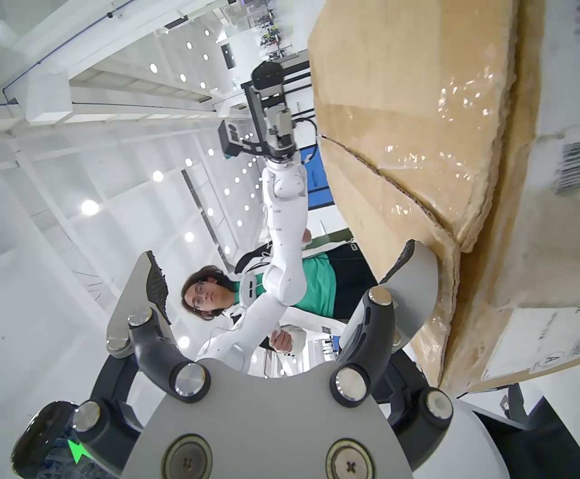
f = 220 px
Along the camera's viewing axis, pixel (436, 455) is 30.2 cm out.
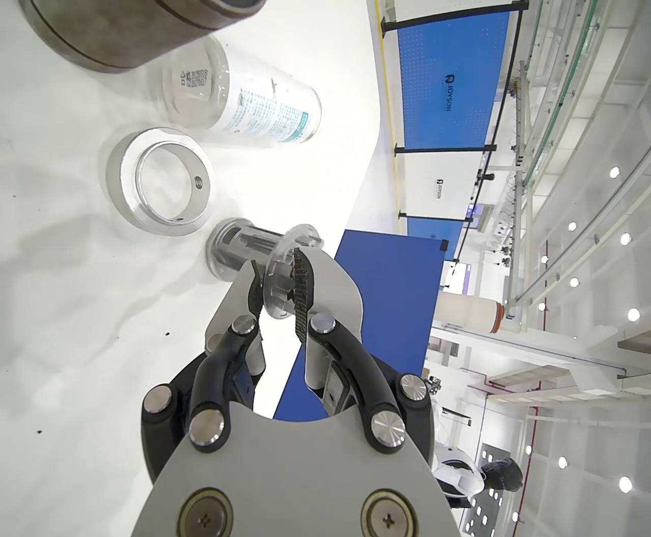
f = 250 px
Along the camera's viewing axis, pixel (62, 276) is 10.3 cm out.
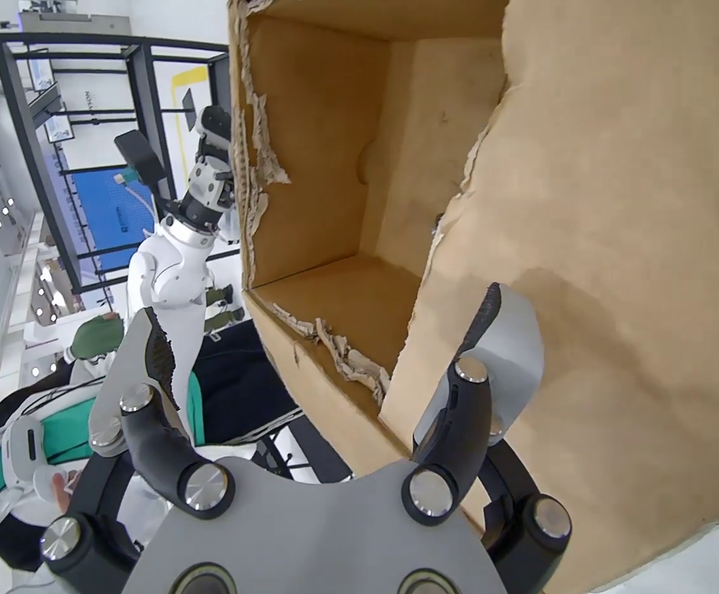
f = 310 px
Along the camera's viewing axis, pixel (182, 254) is 40.3 cm out.
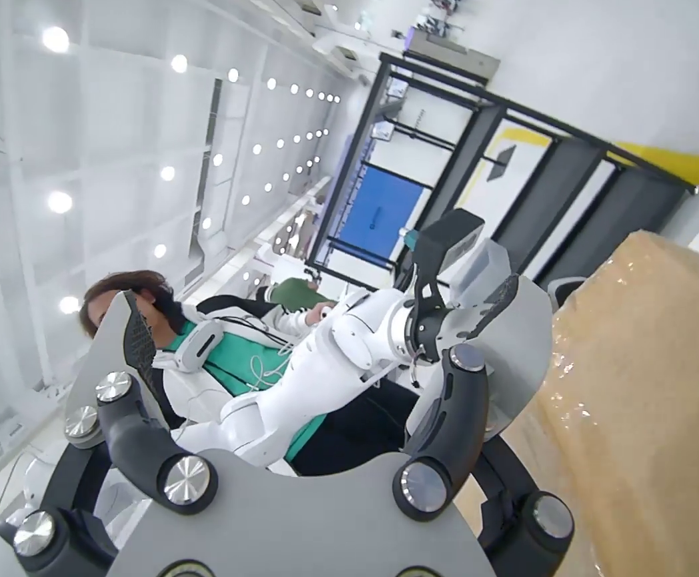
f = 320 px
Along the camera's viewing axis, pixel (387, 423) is 89.2 cm out.
